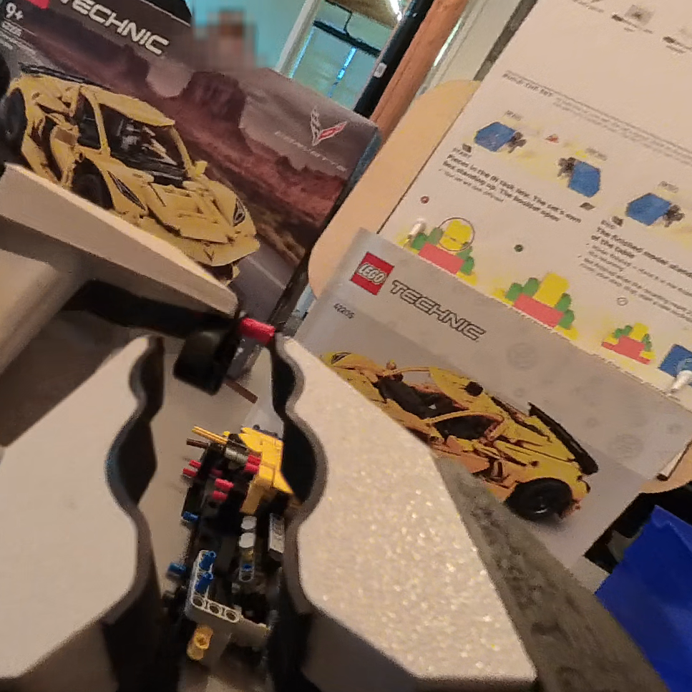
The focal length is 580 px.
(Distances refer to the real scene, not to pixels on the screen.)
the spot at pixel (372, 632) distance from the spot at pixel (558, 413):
41.5 centimeters
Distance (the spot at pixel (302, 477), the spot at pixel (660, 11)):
61.5 centimeters
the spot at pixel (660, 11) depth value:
57.9 centimeters
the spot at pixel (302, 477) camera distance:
10.4 centimeters
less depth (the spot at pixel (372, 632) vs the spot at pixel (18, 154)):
The spot at pixel (372, 632)
